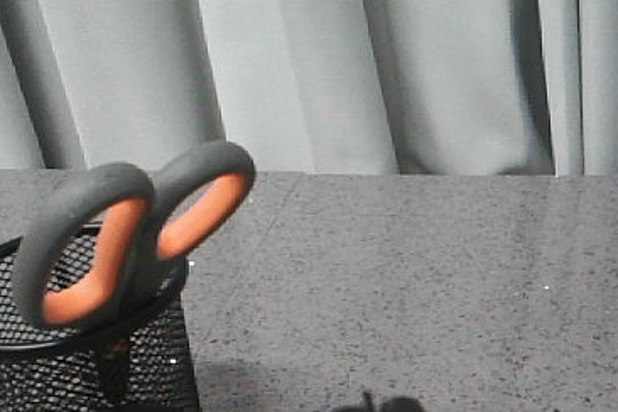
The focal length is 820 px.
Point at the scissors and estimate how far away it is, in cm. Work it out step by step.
Pixel: (142, 245)
Edges: (30, 321), (198, 145)
Size in pixels = sqrt((198 - 30)**2 + (321 - 145)**2) = 243 px
Physical size ~ 7.1 cm
Distance from the camera = focal length * physical size / size in pixels = 820 * 7.1 / 243 = 24.0 cm
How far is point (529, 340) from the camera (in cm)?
41.3
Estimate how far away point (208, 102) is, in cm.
63.9
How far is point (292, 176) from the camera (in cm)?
60.6
